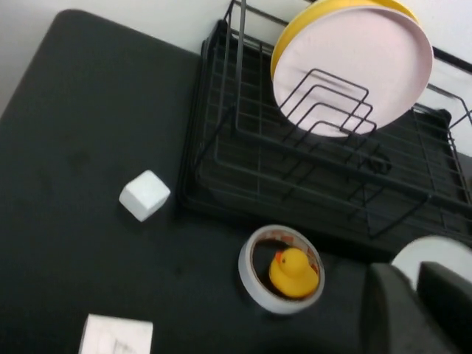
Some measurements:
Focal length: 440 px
Input: If the tape roll were set centered on the yellow rubber duck, would some of the yellow rubber duck still show around it when seen from above?
Output: No
Input: When carrying the yellow rubber duck past obstacles, does the arm need less clearance than with the plate at (x=372, y=47)?
Output: Yes
Input: Two boxes are each made to snugly fit one item, the plate at (x=372, y=47) or the tape roll. Which box is made for the tape roll, the bigger box or the smaller box?
Output: The smaller box
